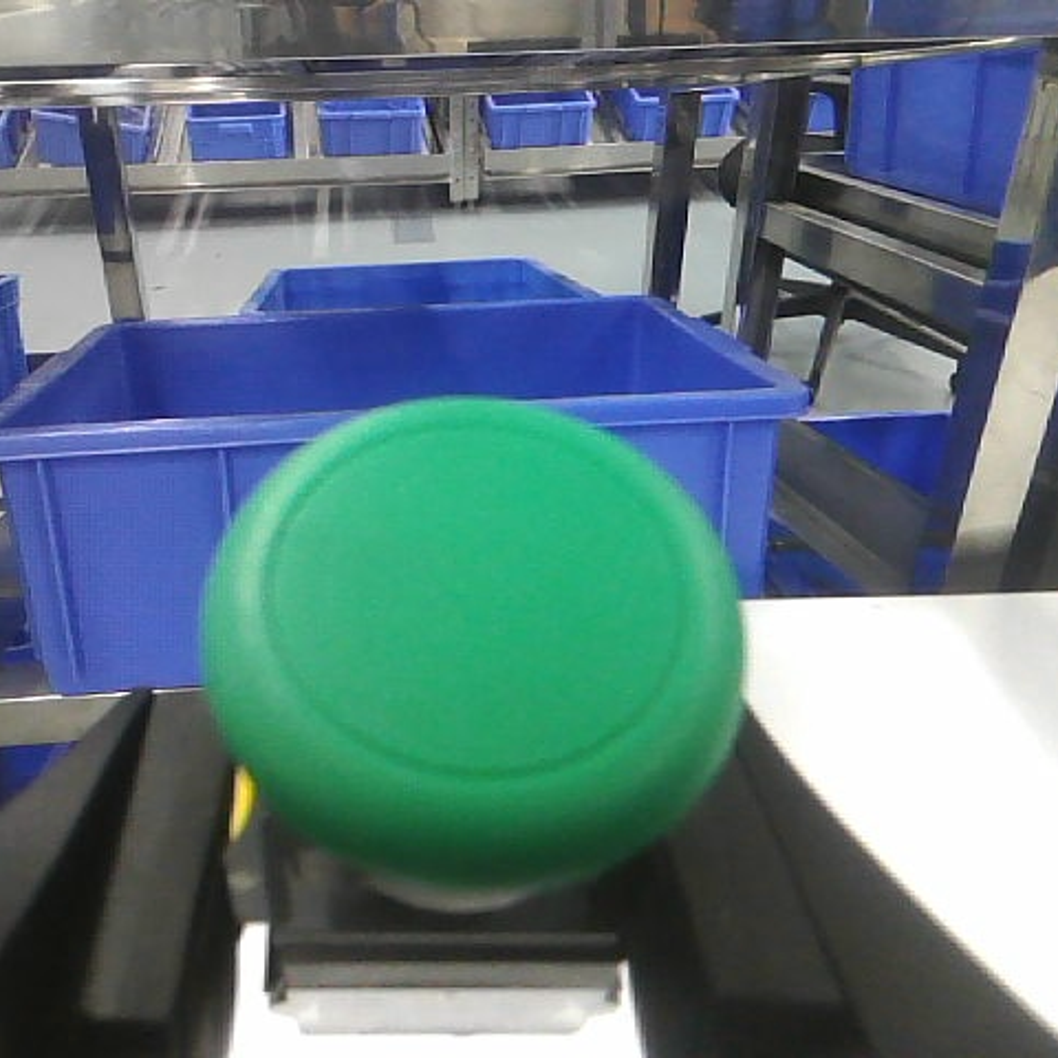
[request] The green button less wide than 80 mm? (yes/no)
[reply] yes
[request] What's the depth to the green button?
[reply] about 77 mm
